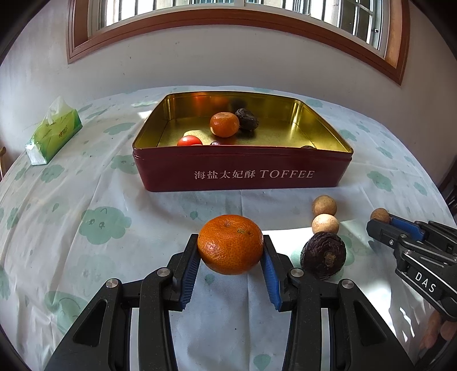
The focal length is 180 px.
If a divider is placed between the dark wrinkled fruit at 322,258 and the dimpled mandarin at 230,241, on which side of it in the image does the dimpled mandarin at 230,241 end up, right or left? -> left
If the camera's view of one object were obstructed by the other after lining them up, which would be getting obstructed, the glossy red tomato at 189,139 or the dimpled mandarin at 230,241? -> the glossy red tomato
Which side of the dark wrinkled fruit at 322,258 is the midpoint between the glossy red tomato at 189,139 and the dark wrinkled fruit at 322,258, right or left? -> left
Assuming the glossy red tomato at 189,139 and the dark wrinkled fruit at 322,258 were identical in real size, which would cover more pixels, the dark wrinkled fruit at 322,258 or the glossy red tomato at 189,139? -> the dark wrinkled fruit
